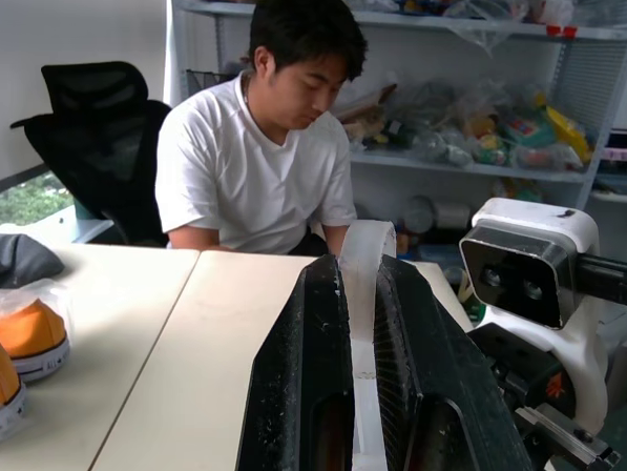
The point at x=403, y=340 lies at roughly 66 mm from the camera.
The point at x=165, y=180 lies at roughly 826 mm from the camera.
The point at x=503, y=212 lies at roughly 167 mm from the camera.
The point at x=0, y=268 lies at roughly 502 mm from the camera.
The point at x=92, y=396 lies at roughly 378 mm from the camera.
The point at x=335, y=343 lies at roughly 66 mm from the camera.
